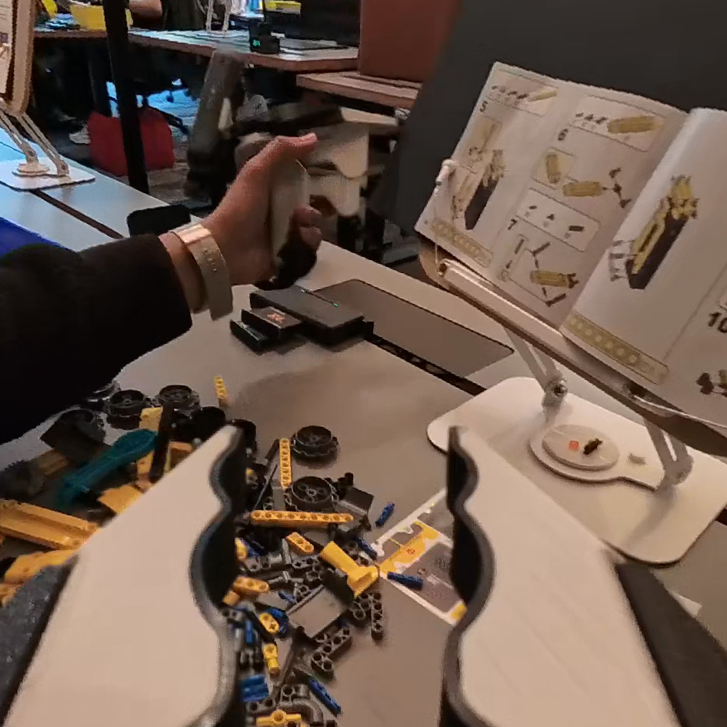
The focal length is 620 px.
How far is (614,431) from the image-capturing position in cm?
55.5

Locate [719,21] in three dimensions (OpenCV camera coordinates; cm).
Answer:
(18.4, -16.7, 37.3)

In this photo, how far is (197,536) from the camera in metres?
0.09

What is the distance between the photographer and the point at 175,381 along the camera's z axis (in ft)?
1.96

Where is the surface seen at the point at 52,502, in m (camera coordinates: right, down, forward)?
(-0.226, 0.106, 0.431)

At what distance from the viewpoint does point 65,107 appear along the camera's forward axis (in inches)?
190.73

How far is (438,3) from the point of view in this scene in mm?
2324

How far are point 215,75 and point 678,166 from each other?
412mm

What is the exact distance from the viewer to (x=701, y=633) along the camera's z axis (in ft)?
0.25

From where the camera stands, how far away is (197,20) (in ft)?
12.21

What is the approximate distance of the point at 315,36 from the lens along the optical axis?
3.52 m
